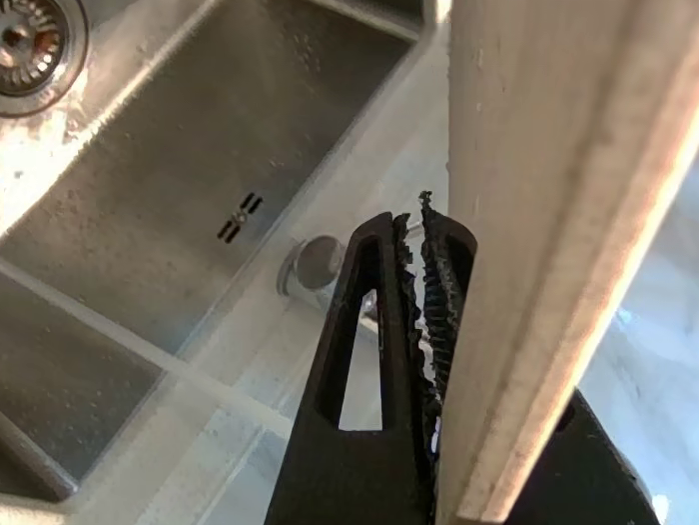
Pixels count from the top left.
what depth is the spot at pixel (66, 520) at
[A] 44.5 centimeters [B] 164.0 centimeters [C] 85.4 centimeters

[A] 44.5 centimeters

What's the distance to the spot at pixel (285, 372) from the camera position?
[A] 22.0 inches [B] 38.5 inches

[A] 22.0 inches

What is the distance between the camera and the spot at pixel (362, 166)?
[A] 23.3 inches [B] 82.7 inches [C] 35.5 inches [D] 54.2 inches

[A] 23.3 inches

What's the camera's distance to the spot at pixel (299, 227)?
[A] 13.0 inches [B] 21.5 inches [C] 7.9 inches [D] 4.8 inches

[B] 21.5 inches

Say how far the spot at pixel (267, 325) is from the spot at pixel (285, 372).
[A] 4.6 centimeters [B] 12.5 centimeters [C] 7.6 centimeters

[A] 4.6 centimeters

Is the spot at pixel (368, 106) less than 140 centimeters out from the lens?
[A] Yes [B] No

[A] Yes

